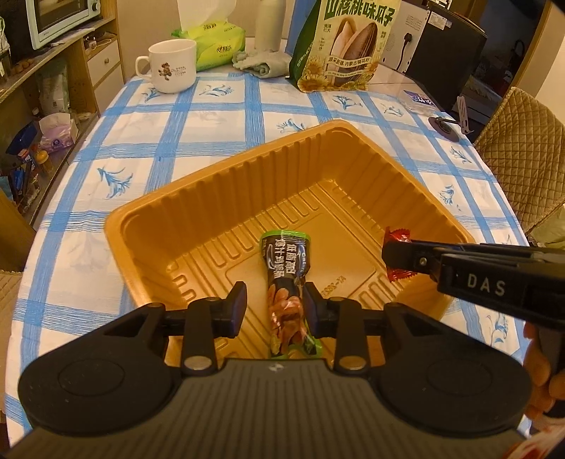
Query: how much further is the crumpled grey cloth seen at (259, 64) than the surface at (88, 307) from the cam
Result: 24.3 centimetres
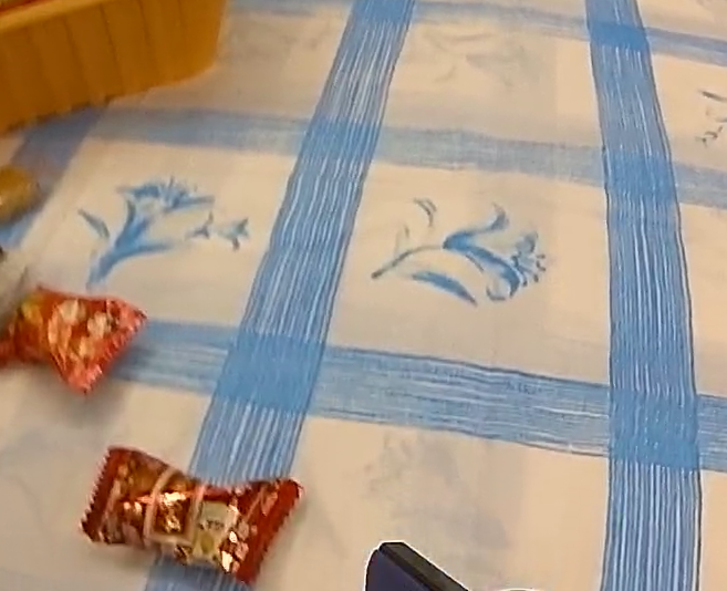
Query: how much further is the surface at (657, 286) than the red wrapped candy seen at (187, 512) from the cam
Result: 7.0 centimetres
